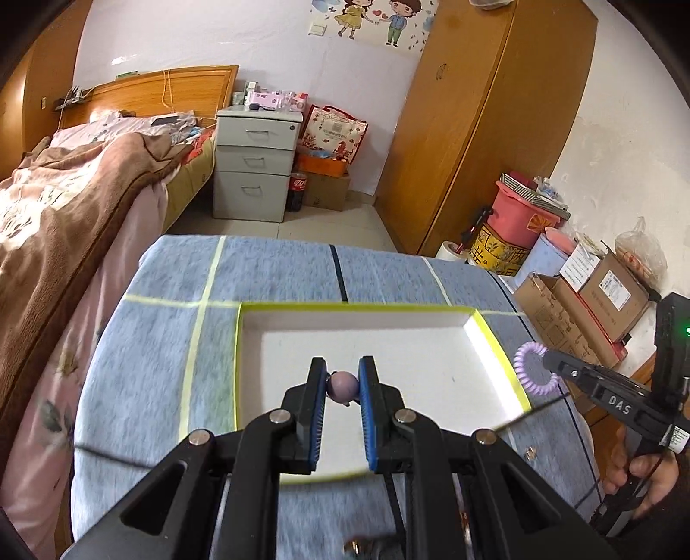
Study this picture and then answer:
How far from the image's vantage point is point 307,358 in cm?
23.7

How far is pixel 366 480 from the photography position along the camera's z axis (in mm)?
167

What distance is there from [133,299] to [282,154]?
109.3 centimetres

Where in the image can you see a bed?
(64,206)

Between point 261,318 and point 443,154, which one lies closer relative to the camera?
point 261,318

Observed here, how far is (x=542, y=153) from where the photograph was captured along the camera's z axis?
32.30 inches

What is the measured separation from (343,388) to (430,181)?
117.9 cm

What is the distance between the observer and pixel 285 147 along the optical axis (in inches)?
41.78

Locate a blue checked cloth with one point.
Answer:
[280,267]

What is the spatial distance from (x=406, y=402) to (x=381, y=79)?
175.0 centimetres

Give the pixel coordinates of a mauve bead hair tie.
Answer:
[342,385]

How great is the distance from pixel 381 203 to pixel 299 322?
1.585 m

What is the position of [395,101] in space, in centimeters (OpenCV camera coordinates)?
(34.4, -123.8, 132.2)

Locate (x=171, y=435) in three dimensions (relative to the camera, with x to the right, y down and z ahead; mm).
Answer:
(-128, 105, 149)

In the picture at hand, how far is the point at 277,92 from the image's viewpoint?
1.119 meters

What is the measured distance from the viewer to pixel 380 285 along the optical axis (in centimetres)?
33.9

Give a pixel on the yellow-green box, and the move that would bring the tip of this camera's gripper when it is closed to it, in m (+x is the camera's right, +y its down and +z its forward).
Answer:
(484, 329), offset (0.177, 0.006, 0.162)

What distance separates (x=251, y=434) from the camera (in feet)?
0.208

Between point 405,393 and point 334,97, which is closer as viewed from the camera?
point 405,393

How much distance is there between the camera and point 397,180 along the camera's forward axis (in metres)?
1.406

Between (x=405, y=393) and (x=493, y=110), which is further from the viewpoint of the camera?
(x=493, y=110)
